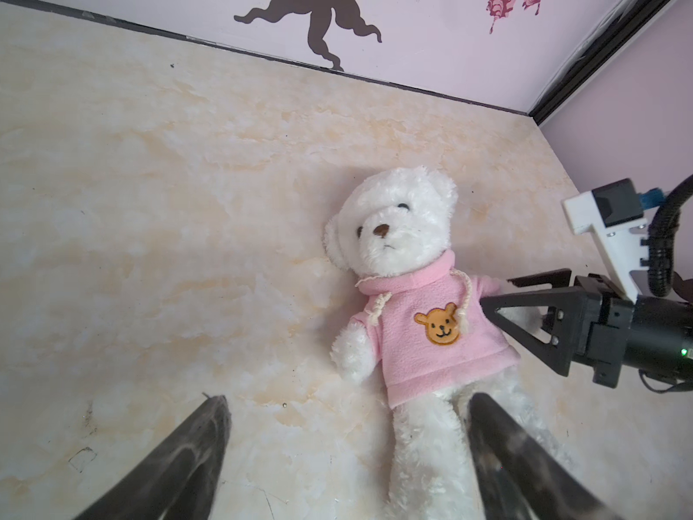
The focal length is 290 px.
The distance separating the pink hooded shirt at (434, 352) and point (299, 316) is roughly 136 mm.
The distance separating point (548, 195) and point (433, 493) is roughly 568 mm.
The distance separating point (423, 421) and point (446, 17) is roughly 617 mm.
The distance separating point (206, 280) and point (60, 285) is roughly 111 mm.
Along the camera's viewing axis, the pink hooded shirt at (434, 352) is 253 mm out.
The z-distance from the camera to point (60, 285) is 245 mm.
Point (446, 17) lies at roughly 517 mm from the camera.
